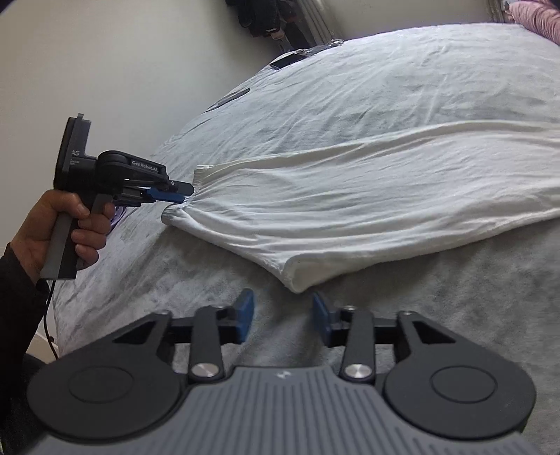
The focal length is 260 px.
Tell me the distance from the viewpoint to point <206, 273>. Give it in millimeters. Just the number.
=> 241
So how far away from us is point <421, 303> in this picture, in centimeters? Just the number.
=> 13.2
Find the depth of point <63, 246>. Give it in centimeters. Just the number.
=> 20.4
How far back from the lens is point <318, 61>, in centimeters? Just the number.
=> 88.2
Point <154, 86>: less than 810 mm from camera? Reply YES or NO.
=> NO
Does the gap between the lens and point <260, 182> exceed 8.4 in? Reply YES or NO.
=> YES
